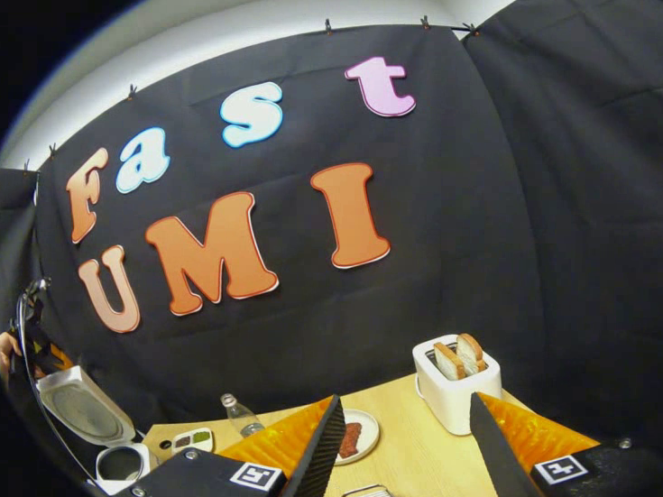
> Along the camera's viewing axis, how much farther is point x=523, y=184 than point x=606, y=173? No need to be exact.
311 mm more distance.
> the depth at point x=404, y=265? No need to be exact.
I'd estimate 771 mm.
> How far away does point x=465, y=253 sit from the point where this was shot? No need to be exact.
768 mm, roughly.
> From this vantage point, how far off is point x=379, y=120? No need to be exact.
760 mm, roughly.
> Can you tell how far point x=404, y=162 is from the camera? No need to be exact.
764 mm or so.
